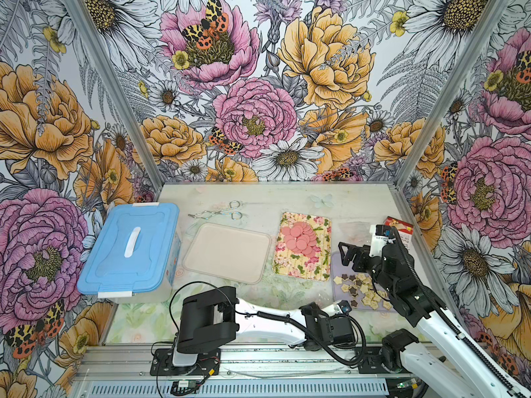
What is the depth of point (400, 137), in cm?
108.8
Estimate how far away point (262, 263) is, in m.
0.958
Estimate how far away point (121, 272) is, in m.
0.750
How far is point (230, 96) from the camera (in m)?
0.954
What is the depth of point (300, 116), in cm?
101.9
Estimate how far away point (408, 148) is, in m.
1.138
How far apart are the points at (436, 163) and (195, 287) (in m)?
1.055
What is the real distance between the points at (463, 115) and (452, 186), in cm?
24.6
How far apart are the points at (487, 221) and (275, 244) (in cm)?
69.8
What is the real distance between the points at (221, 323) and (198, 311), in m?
0.073
